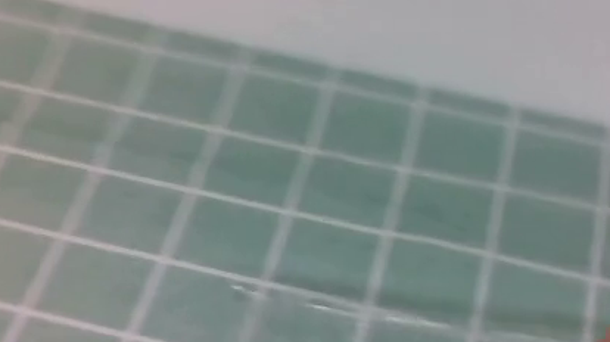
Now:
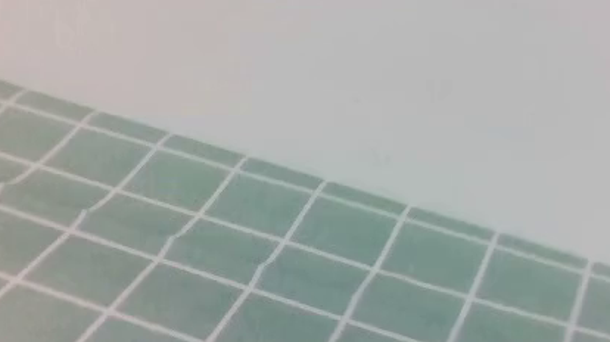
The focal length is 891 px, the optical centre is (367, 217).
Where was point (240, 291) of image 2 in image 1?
[189, 196]
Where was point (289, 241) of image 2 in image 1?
[229, 131]
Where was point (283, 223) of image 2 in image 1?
[220, 110]
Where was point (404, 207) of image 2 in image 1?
[338, 74]
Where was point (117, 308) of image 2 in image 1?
[72, 232]
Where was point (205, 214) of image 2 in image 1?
[140, 110]
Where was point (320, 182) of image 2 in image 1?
[250, 54]
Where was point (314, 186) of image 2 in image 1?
[245, 60]
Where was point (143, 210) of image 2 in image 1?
[77, 113]
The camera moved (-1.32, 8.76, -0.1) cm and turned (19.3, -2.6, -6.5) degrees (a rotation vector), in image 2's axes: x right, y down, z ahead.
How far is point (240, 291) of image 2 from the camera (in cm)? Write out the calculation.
Same point in image 1: (189, 196)
Lens distortion: small
Corrected for the turn = (189, 196) rotated by (-19.3, 2.6, 6.5) degrees = (210, 485)
Parallax in y = 485 − 291 = 194 px
Pixels from centre = 485 − 217 = 268 px
Depth = (focal length × move down − pixels from centre × move ahead) / parallax = (891 × 8.76 − 268 × (-0.1)) / 194 = (7805.16 − (-26.8)) / 194 = 7831.96 / 194 = 40.4 cm
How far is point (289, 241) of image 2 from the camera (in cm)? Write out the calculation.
Same point in image 1: (229, 131)
Lens distortion: small
Corrected for the turn = (229, 131) rotated by (-19.3, 2.6, 6.5) degrees = (261, 421)
Parallax in y = 421 − 241 = 180 px
Pixels from centre = 421 − 217 = 204 px
Depth = (focal length × move down − pixels from centre × move ahead) / parallax = (891 × 8.76 − 204 × (-0.1)) / 180 = (7805.16 − (-20.4)) / 180 = 7825.56 / 180 = 43.5 cm
